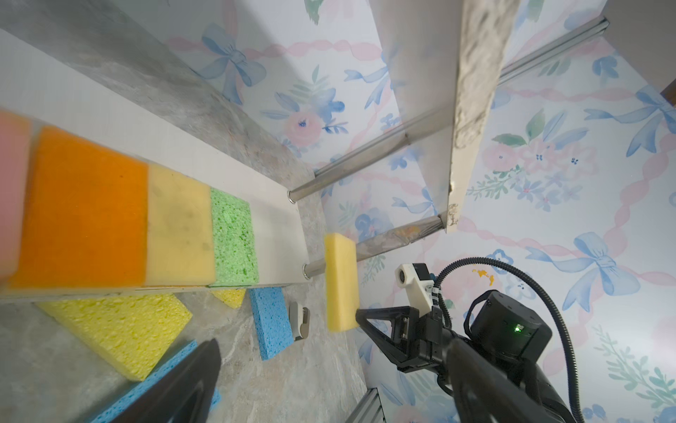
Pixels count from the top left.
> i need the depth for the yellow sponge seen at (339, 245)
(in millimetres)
Approximately 323 mm.
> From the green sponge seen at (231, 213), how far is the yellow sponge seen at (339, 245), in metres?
I'd say 0.149 m.
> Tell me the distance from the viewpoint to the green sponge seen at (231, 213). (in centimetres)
Close to 31.3 cm.
